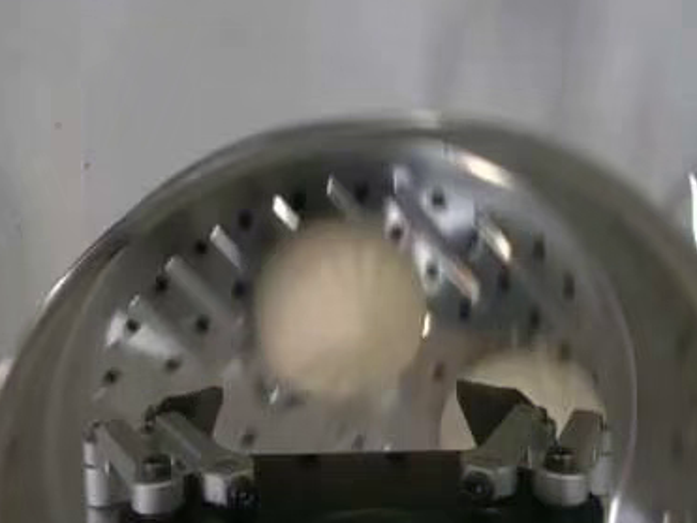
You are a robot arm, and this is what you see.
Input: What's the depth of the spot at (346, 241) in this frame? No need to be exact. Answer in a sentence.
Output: Its depth is about 28 cm.
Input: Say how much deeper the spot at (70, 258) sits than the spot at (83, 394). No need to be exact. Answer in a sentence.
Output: My estimate is 13 cm.
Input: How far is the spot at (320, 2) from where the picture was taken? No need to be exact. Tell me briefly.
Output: Estimated at 39 cm.
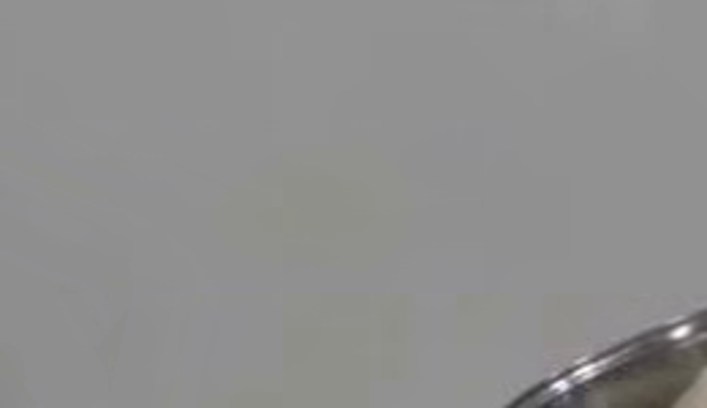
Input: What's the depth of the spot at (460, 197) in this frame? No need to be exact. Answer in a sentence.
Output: Its depth is about 73 cm.
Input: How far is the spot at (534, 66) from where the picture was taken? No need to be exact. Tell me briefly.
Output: Estimated at 75 cm.
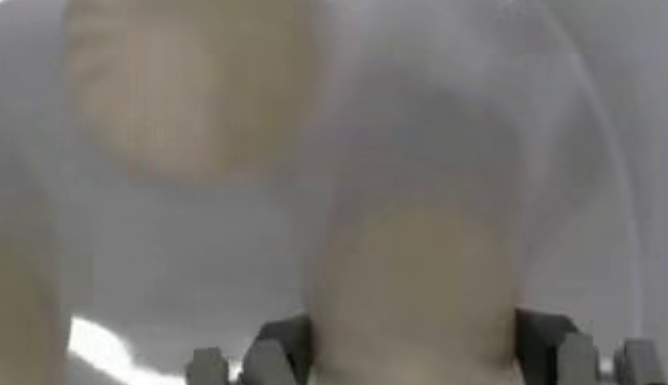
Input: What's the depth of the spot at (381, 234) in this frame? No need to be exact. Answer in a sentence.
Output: Its depth is about 23 cm.
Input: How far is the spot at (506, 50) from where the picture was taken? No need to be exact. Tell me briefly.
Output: Estimated at 24 cm.
